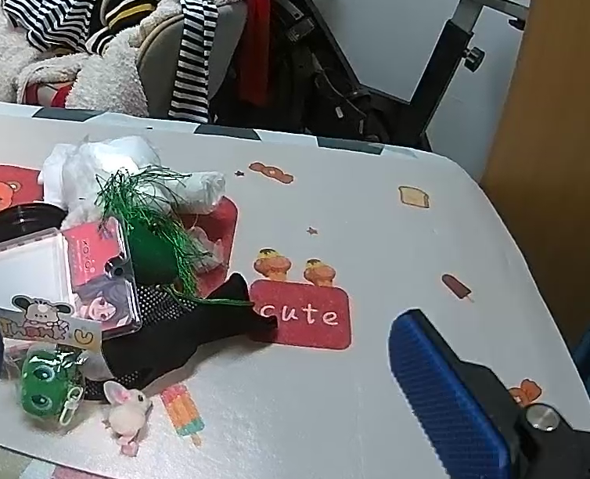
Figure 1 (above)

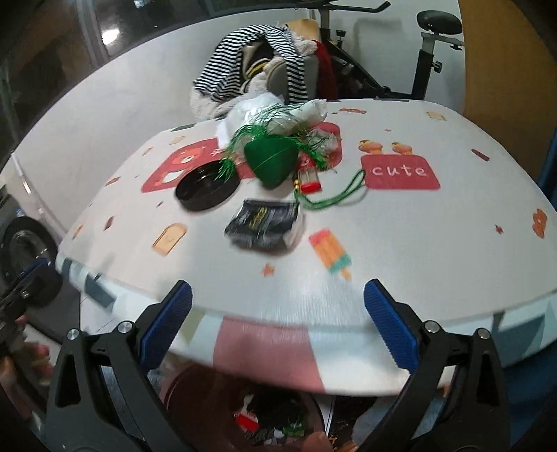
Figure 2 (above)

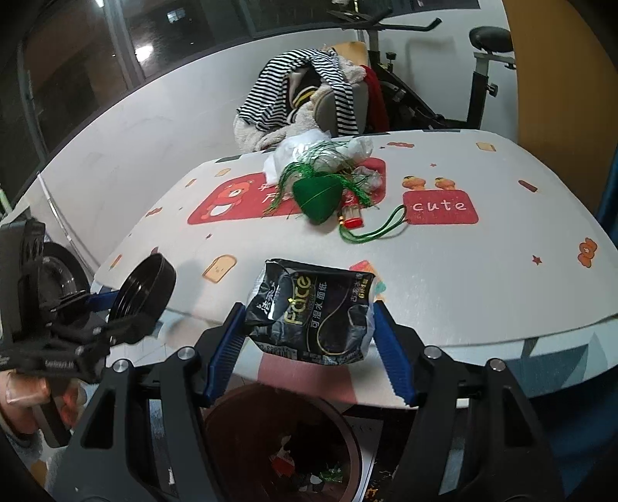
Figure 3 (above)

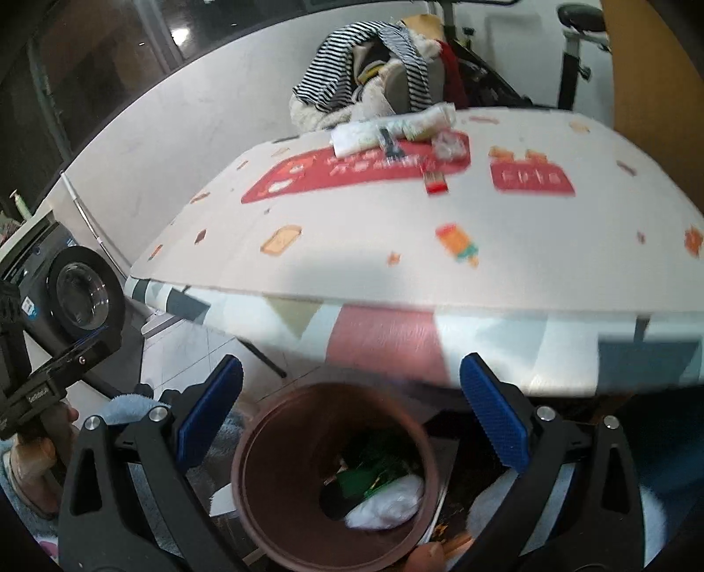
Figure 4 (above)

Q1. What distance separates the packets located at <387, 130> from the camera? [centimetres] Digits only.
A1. 38.7

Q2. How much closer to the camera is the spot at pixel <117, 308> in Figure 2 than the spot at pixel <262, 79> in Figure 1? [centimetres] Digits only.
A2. 91.9

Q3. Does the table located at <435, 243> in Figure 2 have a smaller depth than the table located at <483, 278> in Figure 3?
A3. yes

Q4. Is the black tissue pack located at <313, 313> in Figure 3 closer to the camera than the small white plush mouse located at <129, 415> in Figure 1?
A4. yes

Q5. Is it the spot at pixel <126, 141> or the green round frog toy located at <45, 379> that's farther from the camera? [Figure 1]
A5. spot at pixel <126, 141>

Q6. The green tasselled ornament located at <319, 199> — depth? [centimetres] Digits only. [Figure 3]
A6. 26.9

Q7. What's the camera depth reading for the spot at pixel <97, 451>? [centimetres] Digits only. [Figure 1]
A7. 29.4

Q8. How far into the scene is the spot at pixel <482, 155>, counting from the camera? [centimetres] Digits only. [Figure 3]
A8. 33.2

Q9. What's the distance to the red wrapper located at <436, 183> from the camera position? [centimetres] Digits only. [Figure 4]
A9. 25.6

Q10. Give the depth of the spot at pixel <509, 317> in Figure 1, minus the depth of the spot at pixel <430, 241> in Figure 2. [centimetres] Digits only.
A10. 31.3

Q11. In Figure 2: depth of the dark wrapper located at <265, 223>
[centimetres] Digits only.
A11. 19.1

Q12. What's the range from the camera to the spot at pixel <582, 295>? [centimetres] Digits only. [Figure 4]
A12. 13.1

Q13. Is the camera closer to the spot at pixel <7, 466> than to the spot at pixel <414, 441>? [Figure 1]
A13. yes

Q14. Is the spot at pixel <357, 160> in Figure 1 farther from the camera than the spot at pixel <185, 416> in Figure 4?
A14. yes

